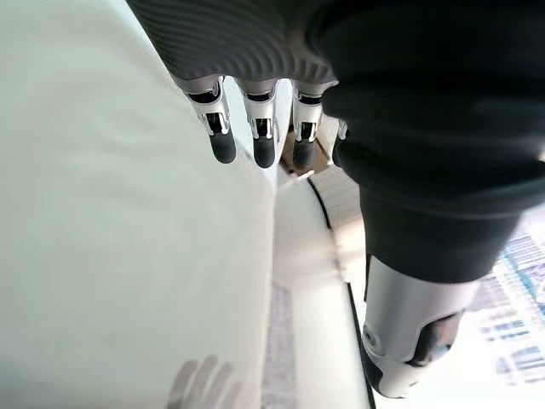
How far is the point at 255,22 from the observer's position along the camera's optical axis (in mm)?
63

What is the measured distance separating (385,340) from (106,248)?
0.280m

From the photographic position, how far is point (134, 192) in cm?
30.5

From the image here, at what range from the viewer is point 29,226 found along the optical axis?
9.13 inches

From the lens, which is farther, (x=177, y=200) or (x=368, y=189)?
(x=177, y=200)

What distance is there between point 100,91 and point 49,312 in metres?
0.249

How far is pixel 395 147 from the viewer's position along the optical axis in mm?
53

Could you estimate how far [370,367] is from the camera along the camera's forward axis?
0.276ft

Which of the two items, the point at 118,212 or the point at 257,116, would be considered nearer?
the point at 257,116

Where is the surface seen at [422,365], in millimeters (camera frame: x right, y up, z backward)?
(40, -42, -77)

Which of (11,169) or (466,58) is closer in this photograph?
(466,58)

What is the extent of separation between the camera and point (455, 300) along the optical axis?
64 millimetres

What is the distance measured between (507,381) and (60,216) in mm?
2287

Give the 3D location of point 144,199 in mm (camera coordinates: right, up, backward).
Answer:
(-159, 23, -312)

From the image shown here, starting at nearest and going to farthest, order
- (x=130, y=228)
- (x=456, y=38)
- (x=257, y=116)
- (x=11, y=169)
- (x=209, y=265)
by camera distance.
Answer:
(x=456, y=38), (x=257, y=116), (x=11, y=169), (x=130, y=228), (x=209, y=265)

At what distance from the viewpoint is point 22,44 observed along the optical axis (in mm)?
268

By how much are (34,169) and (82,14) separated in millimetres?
248

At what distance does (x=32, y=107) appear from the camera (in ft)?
0.840

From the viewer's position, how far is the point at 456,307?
6.6 centimetres

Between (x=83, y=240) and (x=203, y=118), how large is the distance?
19.5 centimetres

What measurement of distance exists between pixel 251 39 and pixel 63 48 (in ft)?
1.207

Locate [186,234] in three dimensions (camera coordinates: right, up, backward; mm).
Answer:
(-126, -20, -356)

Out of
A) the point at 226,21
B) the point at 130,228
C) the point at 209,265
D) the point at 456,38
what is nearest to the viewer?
the point at 456,38
